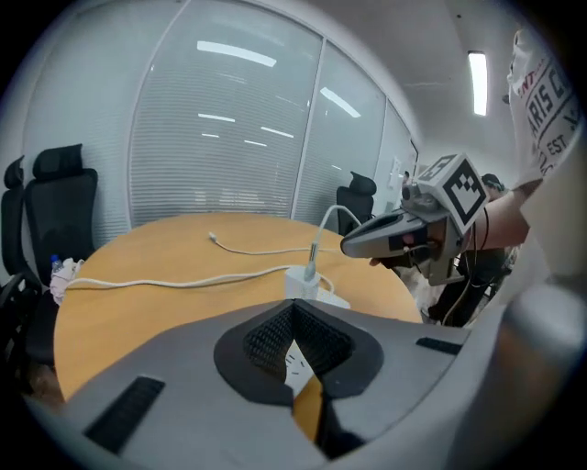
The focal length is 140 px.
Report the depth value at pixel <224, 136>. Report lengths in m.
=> 0.632 m
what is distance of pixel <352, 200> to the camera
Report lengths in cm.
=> 104.4 cm
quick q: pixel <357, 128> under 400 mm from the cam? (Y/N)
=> N
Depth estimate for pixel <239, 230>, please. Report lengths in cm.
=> 55.0 cm
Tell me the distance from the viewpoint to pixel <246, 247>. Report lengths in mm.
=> 421 mm
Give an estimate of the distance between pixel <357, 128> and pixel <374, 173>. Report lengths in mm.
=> 610 mm
